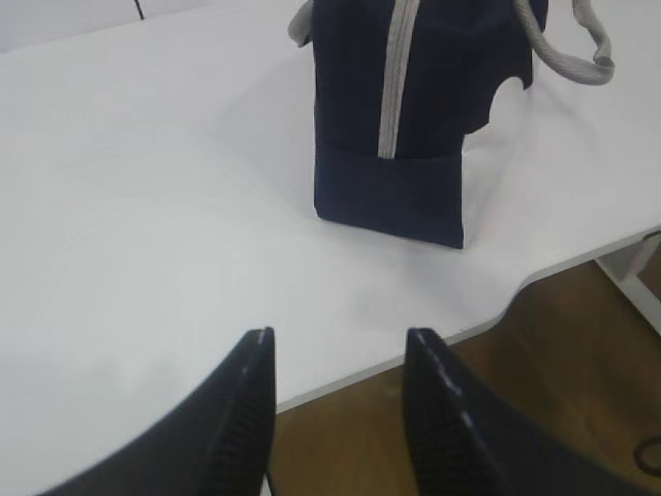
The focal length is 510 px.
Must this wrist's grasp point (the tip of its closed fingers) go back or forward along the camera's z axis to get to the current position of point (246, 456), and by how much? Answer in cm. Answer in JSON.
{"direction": "back", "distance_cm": 3.3}

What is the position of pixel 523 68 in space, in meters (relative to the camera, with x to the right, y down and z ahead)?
(0.158, -0.133, 0.419)

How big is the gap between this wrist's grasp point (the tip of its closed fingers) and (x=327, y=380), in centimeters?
28.4

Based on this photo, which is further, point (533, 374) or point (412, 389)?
point (533, 374)

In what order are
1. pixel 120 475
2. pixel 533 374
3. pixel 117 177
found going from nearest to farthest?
pixel 120 475, pixel 117 177, pixel 533 374

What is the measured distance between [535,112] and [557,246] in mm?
189

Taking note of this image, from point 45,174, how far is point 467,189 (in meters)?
0.44

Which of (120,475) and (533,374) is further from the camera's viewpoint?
(533,374)

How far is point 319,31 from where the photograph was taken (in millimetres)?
351

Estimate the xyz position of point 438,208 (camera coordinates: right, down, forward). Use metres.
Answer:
(0.090, -0.019, 0.426)

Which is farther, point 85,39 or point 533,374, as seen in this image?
point 533,374

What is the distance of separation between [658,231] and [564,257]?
0.356 feet

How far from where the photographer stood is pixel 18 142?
579 millimetres

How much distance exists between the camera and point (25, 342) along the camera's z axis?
0.42 meters

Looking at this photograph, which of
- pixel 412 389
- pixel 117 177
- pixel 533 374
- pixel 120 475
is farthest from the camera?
pixel 533 374

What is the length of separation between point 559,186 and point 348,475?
0.82 meters

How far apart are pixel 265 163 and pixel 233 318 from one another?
186mm

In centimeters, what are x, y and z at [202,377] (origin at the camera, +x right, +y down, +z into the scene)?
(-9.9, 11.4, 39.6)

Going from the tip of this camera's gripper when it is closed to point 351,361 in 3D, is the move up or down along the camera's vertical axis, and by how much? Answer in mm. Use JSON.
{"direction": "down", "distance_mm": 67}

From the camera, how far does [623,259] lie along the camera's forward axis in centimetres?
132.4

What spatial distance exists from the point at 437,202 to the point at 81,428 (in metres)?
0.32

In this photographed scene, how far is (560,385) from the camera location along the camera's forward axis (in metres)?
1.19

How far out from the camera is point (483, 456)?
0.07m

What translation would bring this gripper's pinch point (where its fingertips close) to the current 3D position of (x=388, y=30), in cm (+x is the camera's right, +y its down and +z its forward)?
(3.6, -16.7, 21.6)

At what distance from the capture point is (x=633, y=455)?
1.09 m

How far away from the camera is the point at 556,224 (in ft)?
1.57

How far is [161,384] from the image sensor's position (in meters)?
0.39
